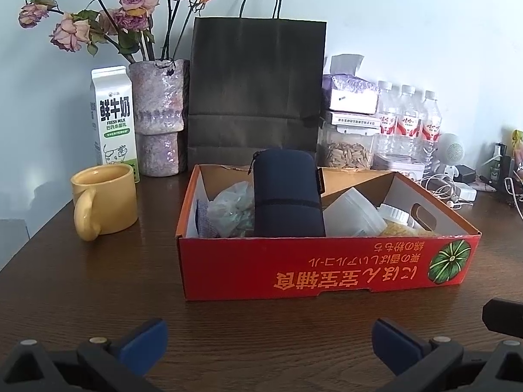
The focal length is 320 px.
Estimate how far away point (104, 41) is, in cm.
45.0
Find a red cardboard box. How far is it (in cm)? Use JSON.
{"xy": [316, 269], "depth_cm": 29.8}
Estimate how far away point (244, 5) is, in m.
0.548
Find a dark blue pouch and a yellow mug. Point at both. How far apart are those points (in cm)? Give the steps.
Dark blue pouch: at (288, 196), depth ~ 32.0 cm
Yellow mug: at (105, 200), depth ~ 38.2 cm
Gap in the image plane ~ 23.5 cm
Depth gap = 38.2 - 32.0 = 6.2 cm
Straight-line distance = sqrt(gap in the image plane**2 + depth gap**2) = sqrt(23.5**2 + 6.2**2) = 24.3 cm
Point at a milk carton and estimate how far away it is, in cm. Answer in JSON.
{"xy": [113, 118], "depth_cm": 50.6}
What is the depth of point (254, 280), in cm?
29.7
